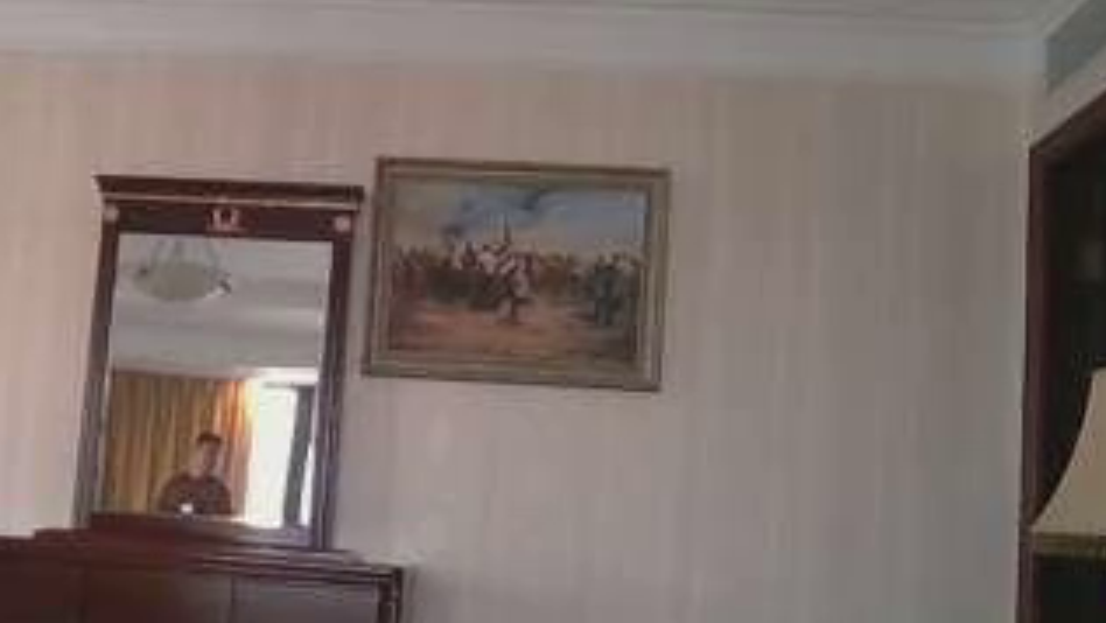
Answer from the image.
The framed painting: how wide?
About 0.80 meters
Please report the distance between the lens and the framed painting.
About 3.79 meters
